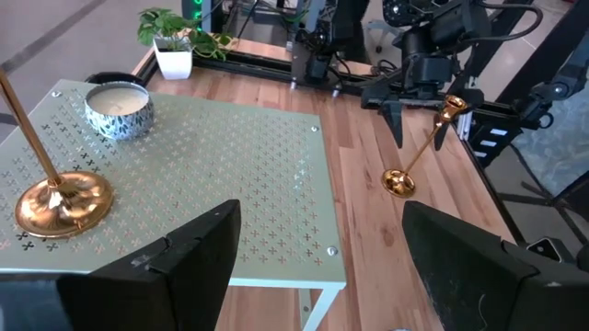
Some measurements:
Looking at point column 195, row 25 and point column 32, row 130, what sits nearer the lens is point column 32, row 130.
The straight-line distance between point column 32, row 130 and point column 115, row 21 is 2952 millimeters.
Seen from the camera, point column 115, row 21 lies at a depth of 2510 millimeters.
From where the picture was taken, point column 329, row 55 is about 694 millimeters away.
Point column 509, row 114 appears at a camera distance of 829 millimeters.
